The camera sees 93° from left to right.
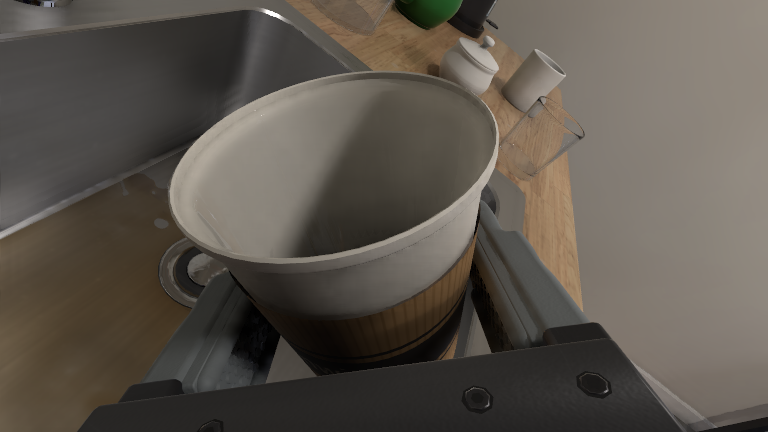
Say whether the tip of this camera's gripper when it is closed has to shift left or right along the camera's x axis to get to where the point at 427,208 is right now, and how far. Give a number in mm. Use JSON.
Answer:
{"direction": "right", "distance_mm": 22}

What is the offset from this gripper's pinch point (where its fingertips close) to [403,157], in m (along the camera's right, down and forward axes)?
(0.013, -0.034, -0.015)

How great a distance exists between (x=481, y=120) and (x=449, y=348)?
0.240ft

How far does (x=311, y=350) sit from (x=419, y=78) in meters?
0.09

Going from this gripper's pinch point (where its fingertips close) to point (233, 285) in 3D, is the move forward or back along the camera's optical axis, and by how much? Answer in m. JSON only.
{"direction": "back", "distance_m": 0.039}

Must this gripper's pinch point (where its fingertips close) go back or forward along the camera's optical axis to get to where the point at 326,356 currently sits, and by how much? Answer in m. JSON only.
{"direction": "back", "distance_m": 0.059}

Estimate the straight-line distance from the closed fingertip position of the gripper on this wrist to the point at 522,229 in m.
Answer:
0.32

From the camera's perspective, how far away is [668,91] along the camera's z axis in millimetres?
1263

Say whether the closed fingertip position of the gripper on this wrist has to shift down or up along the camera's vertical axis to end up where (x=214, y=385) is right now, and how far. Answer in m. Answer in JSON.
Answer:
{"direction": "down", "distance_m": 0.027}

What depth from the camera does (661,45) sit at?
3.952 ft

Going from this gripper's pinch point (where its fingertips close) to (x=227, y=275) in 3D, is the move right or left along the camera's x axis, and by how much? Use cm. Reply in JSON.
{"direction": "left", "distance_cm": 4.6}

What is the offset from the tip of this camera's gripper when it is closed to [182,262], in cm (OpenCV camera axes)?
(-20.2, 3.6, 22.2)

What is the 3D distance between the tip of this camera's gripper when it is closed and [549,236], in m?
0.37

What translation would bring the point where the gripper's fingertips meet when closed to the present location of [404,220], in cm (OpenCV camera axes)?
(1.4, -1.0, 0.2)

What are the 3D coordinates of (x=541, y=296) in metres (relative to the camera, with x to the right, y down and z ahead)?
(0.038, 0.019, 0.088)

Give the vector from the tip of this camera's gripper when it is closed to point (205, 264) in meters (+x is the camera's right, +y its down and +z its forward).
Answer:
(-0.183, 0.039, 0.231)

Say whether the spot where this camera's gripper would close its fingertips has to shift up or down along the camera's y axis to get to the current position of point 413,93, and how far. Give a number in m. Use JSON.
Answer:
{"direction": "up", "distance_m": 0.053}

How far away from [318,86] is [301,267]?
8.8 centimetres

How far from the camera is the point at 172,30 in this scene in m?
0.34

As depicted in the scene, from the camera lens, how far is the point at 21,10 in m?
0.25
